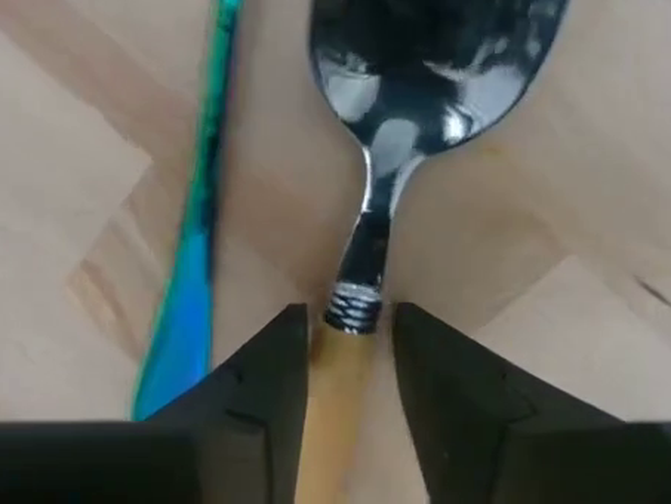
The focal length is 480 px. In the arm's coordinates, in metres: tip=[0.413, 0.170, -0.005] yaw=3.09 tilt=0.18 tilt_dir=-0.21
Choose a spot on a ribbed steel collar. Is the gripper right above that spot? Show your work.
Ribbed steel collar: at (353, 310)
Where the gripper would land: (359, 320)
Error right in the picture ≈ -0.001 m
Error up in the picture ≈ 0.005 m
Picture right, in the arm's axes = (cos(yaw), sin(yaw)) = (cos(3.09), sin(3.09)) = (-0.999, 0.052)
Picture up, in the arm's axes = (-sin(yaw), cos(yaw)) = (-0.052, -0.999)
Move = error right × picture right + error up × picture up = -0.001 × (-0.999, 0.052) + 0.005 × (-0.052, -0.999) = (0.001, -0.005) m
New position = tip + move = (0.413, 0.170) + (0.001, -0.005) = (0.414, 0.165) m
Distance to move = √(0.001² + (-0.005)²) = 0.005 m
Lined up (within 0.02 m)? 0.005 < 0.02, so yes
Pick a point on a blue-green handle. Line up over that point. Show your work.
Blue-green handle: at (191, 252)
Where the gripper would land: (359, 320)
Error right in the picture ≈ -0.039 m
Error up in the picture ≈ 0.015 m
Picture right, in the arm's axes = (cos(yaw), sin(yaw)) = (cos(3.09), sin(3.09)) = (-0.999, 0.052)
Picture up, in the arm's axes = (-sin(yaw), cos(yaw)) = (-0.052, -0.999)
Move = error right × picture right + error up × picture up = -0.039 × (-0.999, 0.052) + 0.015 × (-0.052, -0.999) = (0.038, -0.017) m
New position = tip + move = (0.413, 0.170) + (0.038, -0.017) = (0.451, 0.153) m
Distance to move = √(0.038² + (-0.017)²) = 0.042 m
Already lined up (within 0.02 m)? 0.042 ≥ 0.02, so no
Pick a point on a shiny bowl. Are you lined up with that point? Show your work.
Shiny bowl: at (437, 45)
Where the gripper would land: (359, 320)
Error right in the picture ≈ 0.012 m
Error up in the picture ≈ 0.059 m
Picture right, in the arm's axes = (cos(yaw), sin(yaw)) = (cos(3.09), sin(3.09)) = (-0.999, 0.052)
Picture up, in the arm's axes = (-sin(yaw), cos(yaw)) = (-0.052, -0.999)
Move = error right × picture right + error up × picture up = 0.012 × (-0.999, 0.052) + 0.059 × (-0.052, -0.999) = (-0.015, -0.058) m
New position = tip + move = (0.413, 0.170) + (-0.015, -0.058) = (0.398, 0.112) m
Distance to move = √((-0.015)² + (-0.058)²) = 0.060 m
Lined up (within 0.02 m)? 0.060 ≥ 0.02, so no
